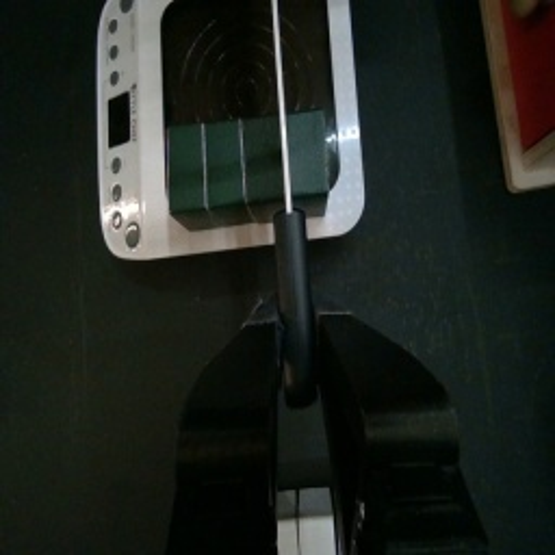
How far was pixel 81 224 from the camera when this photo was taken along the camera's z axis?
10.33 inches

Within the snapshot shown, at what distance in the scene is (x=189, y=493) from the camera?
0.071 m

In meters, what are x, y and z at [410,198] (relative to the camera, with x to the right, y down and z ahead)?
(0.094, -0.042, 0.240)

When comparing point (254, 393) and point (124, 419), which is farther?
point (124, 419)

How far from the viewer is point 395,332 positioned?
0.232m

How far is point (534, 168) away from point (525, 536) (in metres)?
0.177

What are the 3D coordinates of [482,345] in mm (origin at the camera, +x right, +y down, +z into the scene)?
(137, 34, 225)

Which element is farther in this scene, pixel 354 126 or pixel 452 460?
pixel 354 126

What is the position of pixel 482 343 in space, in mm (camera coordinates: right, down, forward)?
(137, 33, 225)

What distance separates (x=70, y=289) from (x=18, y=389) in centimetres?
6.8

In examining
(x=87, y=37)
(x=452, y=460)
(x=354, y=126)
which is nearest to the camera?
(x=452, y=460)

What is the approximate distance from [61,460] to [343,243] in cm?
23.6

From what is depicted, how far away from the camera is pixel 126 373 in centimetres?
24.7

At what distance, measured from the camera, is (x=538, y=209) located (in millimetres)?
230

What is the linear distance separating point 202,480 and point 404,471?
0.043 meters

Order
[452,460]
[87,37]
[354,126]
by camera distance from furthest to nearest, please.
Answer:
[87,37], [354,126], [452,460]

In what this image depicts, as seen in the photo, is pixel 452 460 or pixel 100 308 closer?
pixel 452 460

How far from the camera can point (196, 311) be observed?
0.808 ft

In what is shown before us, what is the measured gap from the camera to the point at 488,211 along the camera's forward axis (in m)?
0.233

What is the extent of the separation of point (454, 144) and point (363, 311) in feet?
0.364

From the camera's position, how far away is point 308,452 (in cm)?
23.0

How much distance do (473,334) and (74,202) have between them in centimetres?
30.2

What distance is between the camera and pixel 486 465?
0.218 m
